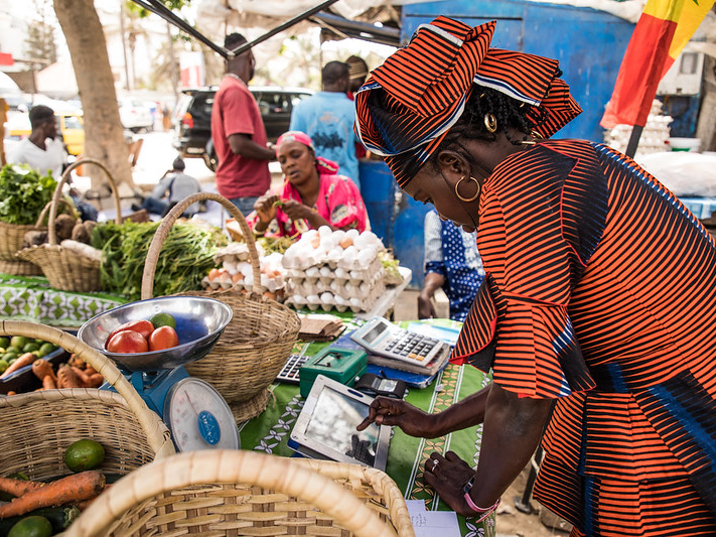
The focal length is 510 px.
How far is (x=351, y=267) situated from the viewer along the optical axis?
8.40 ft

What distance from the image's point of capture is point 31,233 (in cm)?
330

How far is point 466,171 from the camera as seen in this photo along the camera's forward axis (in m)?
1.12

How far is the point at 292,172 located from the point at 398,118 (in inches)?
107

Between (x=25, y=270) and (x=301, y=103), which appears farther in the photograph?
(x=301, y=103)

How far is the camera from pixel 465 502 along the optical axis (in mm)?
1211

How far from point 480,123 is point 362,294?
1.64m

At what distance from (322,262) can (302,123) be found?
3.05 m

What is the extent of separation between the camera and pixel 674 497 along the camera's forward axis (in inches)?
40.5

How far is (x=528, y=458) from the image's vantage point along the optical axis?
1.01m

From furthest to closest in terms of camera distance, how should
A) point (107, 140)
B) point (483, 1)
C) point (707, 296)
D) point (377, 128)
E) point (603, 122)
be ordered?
point (107, 140), point (483, 1), point (603, 122), point (377, 128), point (707, 296)

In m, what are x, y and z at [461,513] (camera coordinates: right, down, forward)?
(0.25, 0.58, 1.21)

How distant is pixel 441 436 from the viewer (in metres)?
1.56

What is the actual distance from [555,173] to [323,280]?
1.84 metres

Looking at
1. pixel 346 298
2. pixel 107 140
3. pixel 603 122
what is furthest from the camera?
pixel 107 140

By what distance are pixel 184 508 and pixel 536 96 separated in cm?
111

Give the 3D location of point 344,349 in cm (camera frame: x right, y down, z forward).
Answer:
(-5, 29, 184)

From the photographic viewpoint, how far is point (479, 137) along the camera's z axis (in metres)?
1.11

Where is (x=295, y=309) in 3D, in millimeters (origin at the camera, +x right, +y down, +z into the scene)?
(-336, 223, 2786)

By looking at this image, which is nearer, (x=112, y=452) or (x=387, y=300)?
(x=112, y=452)

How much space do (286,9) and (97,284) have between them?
11.0 ft

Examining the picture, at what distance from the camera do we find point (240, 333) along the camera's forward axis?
1.97 meters

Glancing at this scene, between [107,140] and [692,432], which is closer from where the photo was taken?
[692,432]
